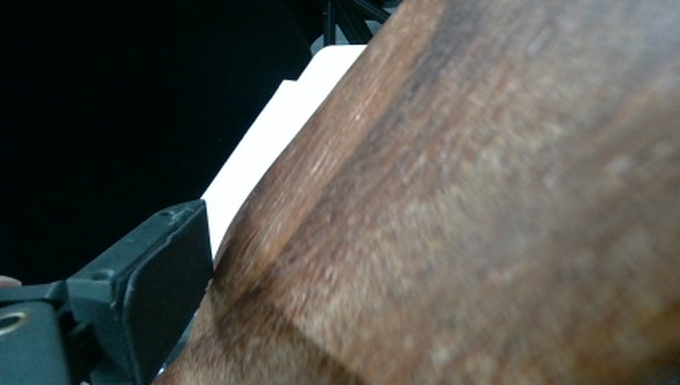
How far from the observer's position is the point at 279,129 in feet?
1.64

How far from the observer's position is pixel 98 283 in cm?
6.6

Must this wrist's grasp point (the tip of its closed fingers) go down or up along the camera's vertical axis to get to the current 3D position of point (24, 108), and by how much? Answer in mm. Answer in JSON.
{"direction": "up", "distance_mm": 216}

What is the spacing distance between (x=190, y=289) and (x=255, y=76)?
133.0cm

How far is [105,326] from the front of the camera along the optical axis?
0.07 m

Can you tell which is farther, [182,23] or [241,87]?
[241,87]

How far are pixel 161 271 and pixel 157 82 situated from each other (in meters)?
1.18

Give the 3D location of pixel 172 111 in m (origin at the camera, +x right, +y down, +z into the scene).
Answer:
(-0.541, -0.260, 1.126)

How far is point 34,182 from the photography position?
3.045ft

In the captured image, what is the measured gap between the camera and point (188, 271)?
0.292 ft

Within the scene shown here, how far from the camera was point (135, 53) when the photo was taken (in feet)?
3.30

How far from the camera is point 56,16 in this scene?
2.825 ft

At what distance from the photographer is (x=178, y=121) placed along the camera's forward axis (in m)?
1.15

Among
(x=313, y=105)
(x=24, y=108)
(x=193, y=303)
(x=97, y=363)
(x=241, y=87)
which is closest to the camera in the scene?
(x=97, y=363)

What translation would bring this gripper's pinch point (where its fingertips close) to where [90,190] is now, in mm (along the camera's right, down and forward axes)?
(-744, -11, 912)

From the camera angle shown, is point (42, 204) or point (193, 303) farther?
point (42, 204)

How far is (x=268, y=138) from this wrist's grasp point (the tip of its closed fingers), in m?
0.41

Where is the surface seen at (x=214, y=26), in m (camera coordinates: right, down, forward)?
(-0.413, -0.546, 1.146)

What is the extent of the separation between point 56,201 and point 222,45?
2.264 feet

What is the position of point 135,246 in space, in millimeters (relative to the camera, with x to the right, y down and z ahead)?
(-46, 12, 79)

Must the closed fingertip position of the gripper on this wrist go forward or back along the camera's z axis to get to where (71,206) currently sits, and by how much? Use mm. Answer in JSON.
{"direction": "forward", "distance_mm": 889}

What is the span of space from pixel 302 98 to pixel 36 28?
79.9cm

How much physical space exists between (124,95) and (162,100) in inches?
4.27

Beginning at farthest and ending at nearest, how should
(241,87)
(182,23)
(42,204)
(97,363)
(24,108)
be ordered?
(241,87), (182,23), (42,204), (24,108), (97,363)

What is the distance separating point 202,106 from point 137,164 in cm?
28.5

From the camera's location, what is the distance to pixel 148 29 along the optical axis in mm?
1013

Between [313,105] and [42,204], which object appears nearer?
[313,105]
